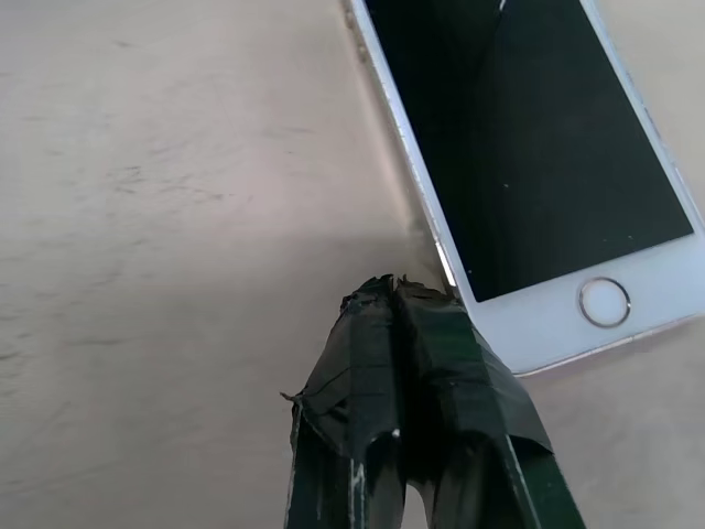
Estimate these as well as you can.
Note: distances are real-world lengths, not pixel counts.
Straight-line distance, point (499, 332) to point (86, 393): 9.3cm.
Seen from the camera, point (551, 390) lies at a depth of 10.0cm.
From the viewpoint of this photo, point (499, 332) is 9.5cm away.
Measured in 3D, the distance from point (551, 390) to point (485, 250) is 3.6cm.
From where the picture was taken, point (297, 208) is about 11.1cm away.
Straight-line distance, point (297, 208) to point (392, 72): 4.3cm.
Judging by eye, point (485, 250) is 9.9cm from the camera.
The distance from the camera to point (208, 357) is 9.9cm.
